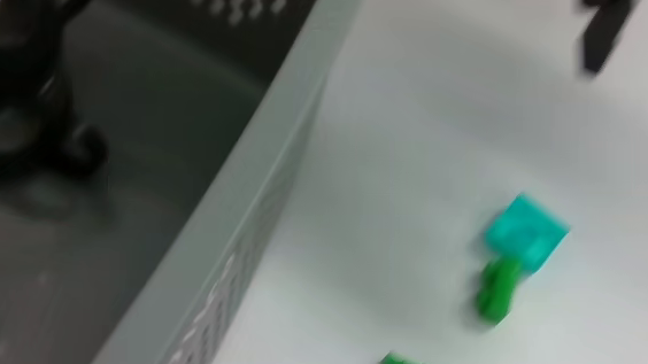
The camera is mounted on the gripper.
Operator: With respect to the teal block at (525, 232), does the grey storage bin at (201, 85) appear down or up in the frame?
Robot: up
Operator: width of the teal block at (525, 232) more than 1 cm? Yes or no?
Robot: yes
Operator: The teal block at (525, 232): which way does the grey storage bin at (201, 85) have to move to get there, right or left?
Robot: right
